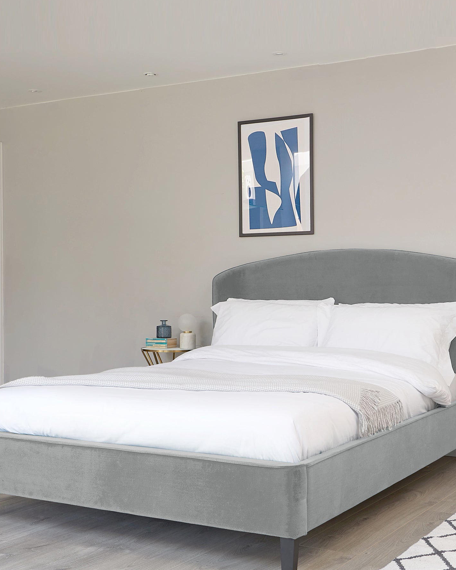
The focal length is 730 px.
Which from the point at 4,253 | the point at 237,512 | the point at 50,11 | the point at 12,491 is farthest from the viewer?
the point at 4,253

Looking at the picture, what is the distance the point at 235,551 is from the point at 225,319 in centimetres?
213

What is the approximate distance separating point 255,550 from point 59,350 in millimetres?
3423

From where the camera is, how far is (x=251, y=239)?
515cm

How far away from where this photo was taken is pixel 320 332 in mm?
4419

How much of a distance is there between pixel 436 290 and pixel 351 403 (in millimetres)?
1733

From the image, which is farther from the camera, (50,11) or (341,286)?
(341,286)

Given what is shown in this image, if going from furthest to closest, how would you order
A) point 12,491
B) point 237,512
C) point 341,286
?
point 341,286, point 12,491, point 237,512

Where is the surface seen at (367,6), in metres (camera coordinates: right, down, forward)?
(0.73, -1.47, 3.90)

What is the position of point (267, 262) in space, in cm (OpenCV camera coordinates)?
(27, -15, 498)

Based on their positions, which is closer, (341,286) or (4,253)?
(341,286)

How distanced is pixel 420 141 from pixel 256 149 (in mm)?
1126

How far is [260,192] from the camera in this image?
5.11 m

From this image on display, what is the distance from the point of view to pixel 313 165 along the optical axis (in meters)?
4.93

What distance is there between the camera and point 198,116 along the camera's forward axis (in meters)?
5.34

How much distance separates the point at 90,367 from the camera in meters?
5.72

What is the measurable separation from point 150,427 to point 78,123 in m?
3.65

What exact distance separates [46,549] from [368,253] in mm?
2744

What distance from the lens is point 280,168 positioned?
504cm

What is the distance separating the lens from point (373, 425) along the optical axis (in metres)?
2.99

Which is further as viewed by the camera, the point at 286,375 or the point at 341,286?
the point at 341,286

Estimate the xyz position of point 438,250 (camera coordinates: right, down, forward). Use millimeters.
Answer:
(1301, -214, 4550)

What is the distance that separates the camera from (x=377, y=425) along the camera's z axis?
9.95ft
